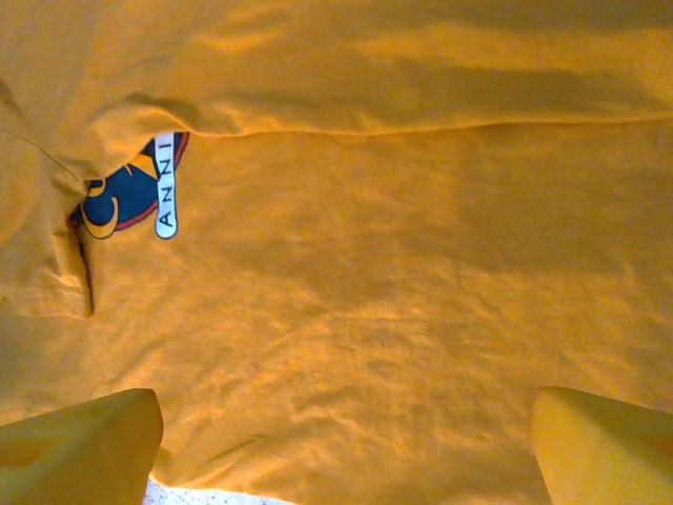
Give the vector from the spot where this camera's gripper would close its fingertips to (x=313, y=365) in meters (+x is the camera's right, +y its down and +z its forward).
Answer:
(-0.014, 0.022, 0.120)

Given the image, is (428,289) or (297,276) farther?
(297,276)

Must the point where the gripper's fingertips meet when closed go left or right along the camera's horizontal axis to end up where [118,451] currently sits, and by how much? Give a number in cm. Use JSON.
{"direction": "left", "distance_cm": 4.3}

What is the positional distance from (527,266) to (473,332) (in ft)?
0.117

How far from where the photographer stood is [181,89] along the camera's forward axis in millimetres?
230

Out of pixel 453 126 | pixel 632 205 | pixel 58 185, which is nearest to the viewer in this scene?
pixel 632 205

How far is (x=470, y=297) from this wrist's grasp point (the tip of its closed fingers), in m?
0.101

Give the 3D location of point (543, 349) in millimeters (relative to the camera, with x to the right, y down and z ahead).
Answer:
(83, 38, 165)

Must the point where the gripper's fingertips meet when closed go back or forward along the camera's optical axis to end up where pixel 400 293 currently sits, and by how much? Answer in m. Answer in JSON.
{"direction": "forward", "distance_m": 0.095}

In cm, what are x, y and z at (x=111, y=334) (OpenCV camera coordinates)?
(-15.6, 5.3, 28.1)

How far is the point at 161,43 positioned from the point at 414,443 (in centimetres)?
26.1

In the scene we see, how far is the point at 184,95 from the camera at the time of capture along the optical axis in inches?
9.01

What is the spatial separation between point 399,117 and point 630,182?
0.301 ft

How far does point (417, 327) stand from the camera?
0.186 metres

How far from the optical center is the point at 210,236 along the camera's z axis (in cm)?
23.4

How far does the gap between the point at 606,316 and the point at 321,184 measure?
0.133 meters

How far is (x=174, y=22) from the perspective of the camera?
236 mm

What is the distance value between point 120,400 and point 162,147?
197 millimetres

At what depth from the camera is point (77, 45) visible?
0.897 ft

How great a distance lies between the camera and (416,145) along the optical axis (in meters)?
0.181

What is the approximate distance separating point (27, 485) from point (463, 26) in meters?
0.190

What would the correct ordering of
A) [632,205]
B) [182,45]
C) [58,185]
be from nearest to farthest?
[632,205] < [182,45] < [58,185]

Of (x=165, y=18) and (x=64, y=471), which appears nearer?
(x=64, y=471)

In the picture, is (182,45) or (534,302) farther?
(182,45)

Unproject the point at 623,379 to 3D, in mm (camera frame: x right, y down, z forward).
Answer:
(108, 46, 154)

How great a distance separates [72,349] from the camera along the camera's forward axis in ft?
0.994

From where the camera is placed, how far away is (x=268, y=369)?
226 mm
